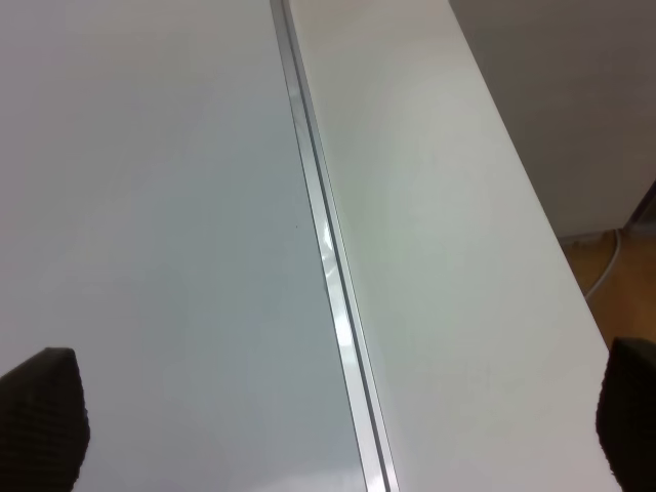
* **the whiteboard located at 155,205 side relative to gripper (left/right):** left
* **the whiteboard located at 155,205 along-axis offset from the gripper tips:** 12.7 in
